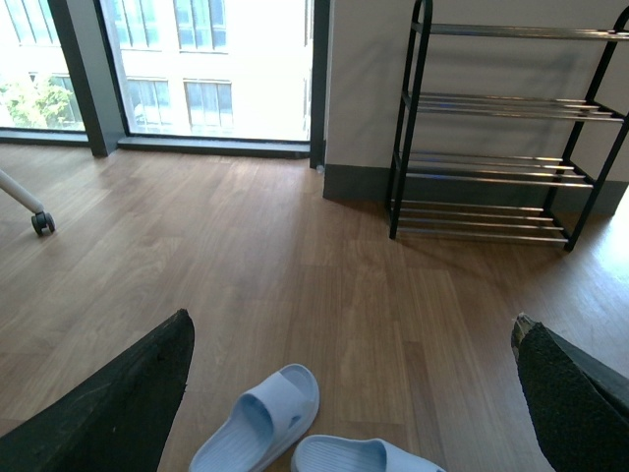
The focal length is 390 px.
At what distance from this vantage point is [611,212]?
47.42 inches

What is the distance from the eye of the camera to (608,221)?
3.786 ft

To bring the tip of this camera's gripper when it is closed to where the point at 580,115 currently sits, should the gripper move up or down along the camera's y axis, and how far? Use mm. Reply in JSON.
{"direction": "up", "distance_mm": 335}

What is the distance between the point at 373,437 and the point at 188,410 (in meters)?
0.29

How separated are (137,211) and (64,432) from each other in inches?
48.46

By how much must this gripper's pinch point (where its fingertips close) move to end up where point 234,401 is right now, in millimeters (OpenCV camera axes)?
(-137, 236, 527)

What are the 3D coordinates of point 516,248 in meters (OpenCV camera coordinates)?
(0.530, 0.017, 1.019)

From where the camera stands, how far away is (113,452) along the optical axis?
68mm

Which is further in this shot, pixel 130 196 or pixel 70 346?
pixel 130 196

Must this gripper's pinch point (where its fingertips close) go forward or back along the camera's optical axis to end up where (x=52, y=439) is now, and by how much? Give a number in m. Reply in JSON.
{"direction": "back", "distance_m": 0.043}

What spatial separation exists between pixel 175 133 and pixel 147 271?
107.9 cm

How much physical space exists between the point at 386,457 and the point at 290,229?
689mm

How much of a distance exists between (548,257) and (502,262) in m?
0.13

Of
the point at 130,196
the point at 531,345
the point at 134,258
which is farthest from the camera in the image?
the point at 130,196

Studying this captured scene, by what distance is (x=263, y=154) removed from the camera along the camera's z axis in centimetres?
160.3

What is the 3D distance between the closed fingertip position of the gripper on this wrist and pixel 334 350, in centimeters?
64.2

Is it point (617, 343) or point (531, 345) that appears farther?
point (617, 343)

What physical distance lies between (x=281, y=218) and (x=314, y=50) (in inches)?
23.18

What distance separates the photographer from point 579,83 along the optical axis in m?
1.00

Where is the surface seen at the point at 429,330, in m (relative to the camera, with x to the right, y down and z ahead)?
(0.226, 0.174, 0.762)

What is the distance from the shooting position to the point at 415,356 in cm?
70.9

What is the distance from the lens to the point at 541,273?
3.017 feet

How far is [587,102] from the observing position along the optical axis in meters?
1.01

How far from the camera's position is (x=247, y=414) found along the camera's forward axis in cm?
55.7

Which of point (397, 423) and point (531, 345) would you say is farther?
point (397, 423)

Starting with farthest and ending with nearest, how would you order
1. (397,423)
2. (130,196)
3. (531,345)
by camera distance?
(130,196) > (397,423) > (531,345)

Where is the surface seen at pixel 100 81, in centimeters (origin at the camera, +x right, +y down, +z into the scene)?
(-84.3, -63.4, 153.5)
